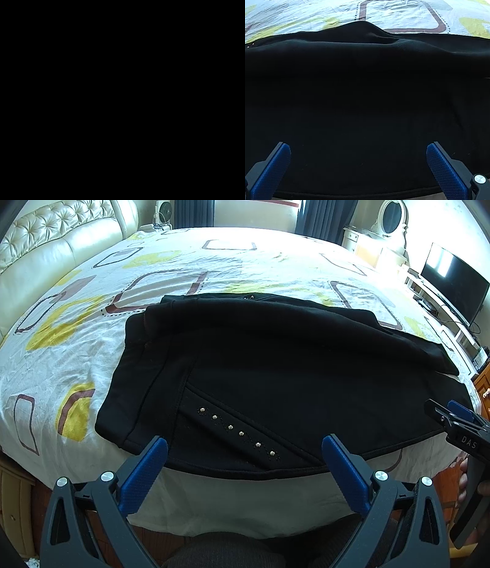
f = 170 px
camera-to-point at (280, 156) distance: 9.3cm
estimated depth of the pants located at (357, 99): 20.7cm
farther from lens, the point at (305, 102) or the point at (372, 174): The point at (305, 102)
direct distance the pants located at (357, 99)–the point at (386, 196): 11.8cm
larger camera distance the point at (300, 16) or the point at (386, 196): The point at (300, 16)
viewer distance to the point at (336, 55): 21.9cm
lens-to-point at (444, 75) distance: 22.7cm
